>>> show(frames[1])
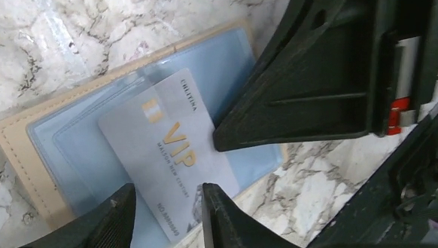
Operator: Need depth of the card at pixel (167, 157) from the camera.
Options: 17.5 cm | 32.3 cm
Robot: 17.5 cm
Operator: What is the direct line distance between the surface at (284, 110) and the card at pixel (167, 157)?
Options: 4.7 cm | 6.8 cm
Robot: 6.8 cm
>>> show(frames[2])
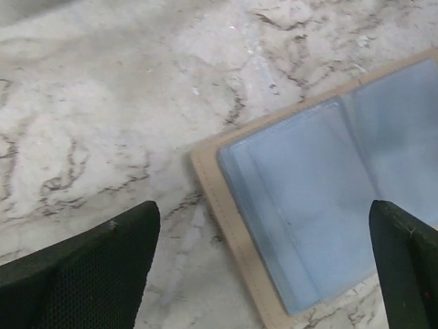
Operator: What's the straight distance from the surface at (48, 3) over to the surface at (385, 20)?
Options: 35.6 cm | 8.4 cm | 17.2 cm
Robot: 17.2 cm
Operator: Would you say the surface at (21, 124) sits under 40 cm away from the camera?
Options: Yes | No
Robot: Yes
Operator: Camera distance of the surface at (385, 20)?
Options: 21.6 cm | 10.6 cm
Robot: 21.6 cm
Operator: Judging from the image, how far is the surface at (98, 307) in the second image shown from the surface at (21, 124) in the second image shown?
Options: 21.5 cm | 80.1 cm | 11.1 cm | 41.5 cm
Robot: 11.1 cm
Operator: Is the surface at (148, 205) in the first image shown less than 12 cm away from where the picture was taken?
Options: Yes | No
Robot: No
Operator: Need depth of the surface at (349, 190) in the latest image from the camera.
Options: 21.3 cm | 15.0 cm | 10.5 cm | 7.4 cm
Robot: 21.3 cm
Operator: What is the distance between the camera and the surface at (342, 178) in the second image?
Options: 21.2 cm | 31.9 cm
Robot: 21.2 cm
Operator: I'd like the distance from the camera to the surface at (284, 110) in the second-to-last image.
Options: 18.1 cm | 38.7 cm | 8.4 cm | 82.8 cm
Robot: 18.1 cm
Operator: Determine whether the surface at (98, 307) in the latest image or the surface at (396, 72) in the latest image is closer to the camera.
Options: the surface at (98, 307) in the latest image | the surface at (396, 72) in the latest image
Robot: the surface at (98, 307) in the latest image
